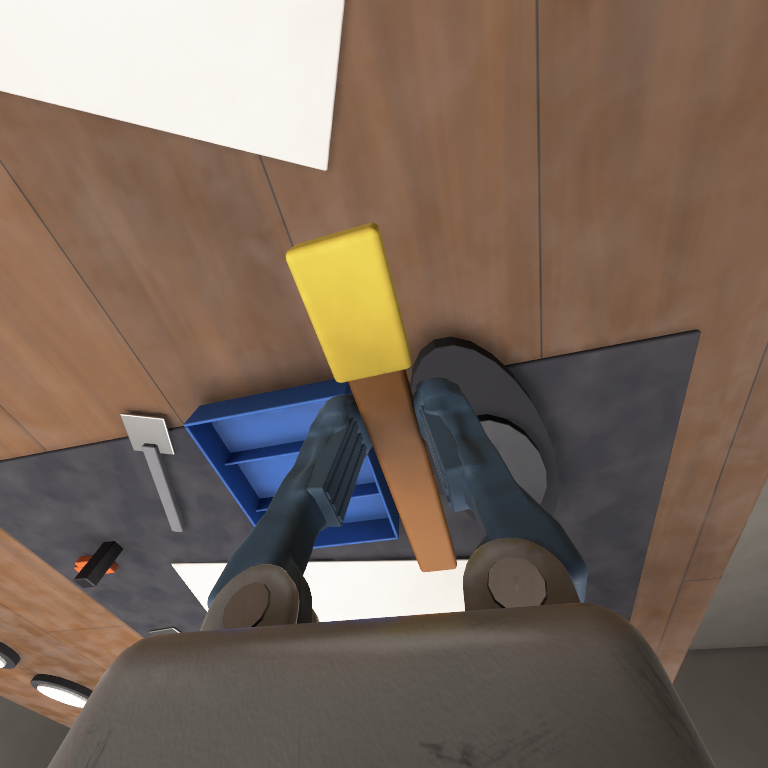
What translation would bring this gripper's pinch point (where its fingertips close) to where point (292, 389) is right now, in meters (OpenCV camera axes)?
(-0.079, -0.006, 0.159)

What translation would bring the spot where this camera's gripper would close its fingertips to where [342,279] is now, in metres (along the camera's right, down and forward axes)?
(-0.013, -0.037, -0.037)

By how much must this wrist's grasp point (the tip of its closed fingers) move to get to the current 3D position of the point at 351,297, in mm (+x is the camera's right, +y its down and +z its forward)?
(-11, -33, -34)

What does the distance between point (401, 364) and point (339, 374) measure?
0.061 feet

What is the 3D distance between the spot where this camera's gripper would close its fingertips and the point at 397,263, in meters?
0.145

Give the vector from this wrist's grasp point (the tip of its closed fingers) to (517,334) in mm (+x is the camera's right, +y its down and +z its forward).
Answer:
(98, -48, 135)

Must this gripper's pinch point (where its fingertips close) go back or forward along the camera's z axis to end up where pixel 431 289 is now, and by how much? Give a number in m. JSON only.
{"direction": "forward", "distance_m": 0.120}

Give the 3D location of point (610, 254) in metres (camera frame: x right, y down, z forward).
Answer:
(0.149, -0.085, 0.225)

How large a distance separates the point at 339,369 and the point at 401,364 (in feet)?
0.060

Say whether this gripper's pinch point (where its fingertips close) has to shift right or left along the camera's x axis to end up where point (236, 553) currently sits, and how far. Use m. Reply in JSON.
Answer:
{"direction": "left", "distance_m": 0.037}

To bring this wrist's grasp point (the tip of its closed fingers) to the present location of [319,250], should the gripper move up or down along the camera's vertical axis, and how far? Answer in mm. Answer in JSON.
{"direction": "up", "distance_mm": 43}

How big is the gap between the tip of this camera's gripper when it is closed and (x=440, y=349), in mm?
132

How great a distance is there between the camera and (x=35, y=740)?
5.260 ft

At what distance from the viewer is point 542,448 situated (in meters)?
0.289

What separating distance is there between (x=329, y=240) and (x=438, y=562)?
14.6cm

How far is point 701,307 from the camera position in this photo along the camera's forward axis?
0.240m

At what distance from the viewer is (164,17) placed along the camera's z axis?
173 mm

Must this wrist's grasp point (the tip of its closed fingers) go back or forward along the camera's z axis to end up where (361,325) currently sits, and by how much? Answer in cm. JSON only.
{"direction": "back", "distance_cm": 3.0}

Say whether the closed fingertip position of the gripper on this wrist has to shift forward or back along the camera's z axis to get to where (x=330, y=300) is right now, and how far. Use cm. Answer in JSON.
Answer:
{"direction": "back", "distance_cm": 3.4}

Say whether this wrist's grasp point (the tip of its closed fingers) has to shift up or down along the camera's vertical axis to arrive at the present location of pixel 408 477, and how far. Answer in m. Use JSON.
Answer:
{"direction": "down", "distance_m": 0.025}
